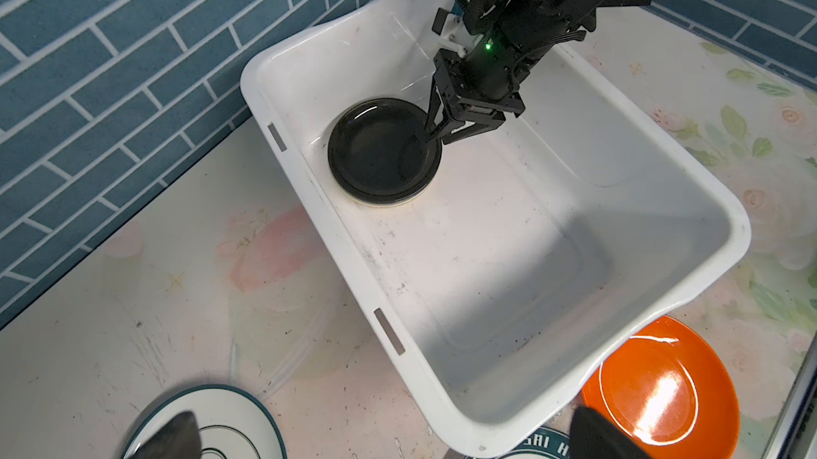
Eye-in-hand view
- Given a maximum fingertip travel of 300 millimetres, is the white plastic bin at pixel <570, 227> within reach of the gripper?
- no
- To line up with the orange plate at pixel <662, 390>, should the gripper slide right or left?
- right
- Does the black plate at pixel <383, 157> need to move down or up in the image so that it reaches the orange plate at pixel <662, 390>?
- down
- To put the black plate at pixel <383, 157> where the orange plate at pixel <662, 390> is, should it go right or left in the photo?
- right
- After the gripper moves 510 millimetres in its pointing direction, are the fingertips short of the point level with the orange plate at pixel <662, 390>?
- no
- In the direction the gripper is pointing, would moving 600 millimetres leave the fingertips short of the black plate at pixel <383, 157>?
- no
